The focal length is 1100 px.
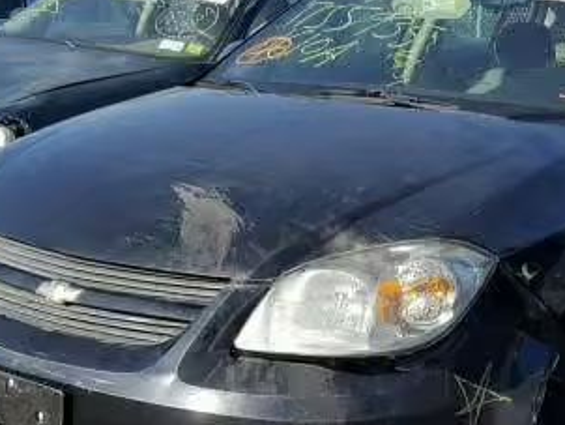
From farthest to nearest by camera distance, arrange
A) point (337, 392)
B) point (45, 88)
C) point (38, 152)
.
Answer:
point (45, 88)
point (38, 152)
point (337, 392)

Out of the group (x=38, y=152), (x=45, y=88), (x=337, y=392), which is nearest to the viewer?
(x=337, y=392)

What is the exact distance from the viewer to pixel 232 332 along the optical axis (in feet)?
7.79

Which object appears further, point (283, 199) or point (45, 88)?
point (45, 88)

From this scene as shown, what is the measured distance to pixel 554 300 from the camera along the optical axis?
102 inches

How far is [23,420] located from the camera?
2.54 metres

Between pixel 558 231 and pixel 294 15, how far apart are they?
186cm

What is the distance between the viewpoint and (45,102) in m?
4.86

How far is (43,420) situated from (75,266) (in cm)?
36

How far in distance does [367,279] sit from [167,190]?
1.98 ft

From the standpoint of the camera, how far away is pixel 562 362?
2644mm

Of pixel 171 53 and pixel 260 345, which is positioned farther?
pixel 171 53

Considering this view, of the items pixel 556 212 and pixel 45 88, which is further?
pixel 45 88

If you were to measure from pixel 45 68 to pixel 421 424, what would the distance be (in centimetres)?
359

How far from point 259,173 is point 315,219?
30cm

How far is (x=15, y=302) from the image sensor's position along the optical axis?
2691 millimetres

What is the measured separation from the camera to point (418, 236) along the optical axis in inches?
96.3

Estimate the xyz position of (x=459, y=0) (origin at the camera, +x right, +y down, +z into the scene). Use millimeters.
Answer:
(605, -723, 3782)

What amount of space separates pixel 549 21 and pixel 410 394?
1.67 m

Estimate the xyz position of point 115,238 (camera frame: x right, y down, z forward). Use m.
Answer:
(-0.38, 0.06, 2.58)

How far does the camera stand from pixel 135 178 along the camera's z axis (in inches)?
111

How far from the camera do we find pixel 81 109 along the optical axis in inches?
193

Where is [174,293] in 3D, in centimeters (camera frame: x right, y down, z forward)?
(-24, 18, 248)
